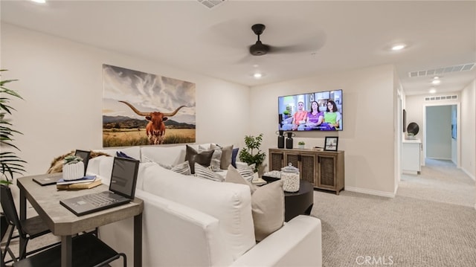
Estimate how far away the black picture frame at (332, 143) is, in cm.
454.3
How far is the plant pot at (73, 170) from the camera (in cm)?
176.0
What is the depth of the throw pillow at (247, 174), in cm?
256.2
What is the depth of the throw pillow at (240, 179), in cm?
160.4
